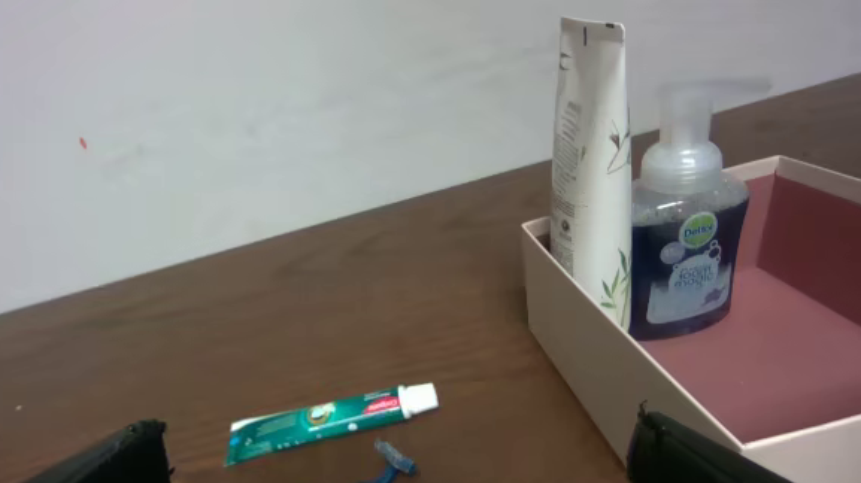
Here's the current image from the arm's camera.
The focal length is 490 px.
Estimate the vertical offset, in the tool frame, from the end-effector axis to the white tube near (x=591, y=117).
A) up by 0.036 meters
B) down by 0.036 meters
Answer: A
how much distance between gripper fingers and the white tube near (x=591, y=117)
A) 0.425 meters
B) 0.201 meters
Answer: B
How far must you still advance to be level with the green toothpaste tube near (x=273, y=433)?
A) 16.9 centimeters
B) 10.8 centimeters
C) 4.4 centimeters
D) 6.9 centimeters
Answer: A
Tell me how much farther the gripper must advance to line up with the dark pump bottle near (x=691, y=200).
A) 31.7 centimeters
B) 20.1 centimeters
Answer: B
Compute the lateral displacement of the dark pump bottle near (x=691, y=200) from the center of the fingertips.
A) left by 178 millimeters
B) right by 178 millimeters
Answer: B
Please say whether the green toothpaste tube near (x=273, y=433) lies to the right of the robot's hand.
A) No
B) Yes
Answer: A
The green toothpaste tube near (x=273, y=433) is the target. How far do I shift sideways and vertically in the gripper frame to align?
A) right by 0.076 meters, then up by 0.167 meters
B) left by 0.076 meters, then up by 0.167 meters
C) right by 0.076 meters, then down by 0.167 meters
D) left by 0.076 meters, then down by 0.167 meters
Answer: D
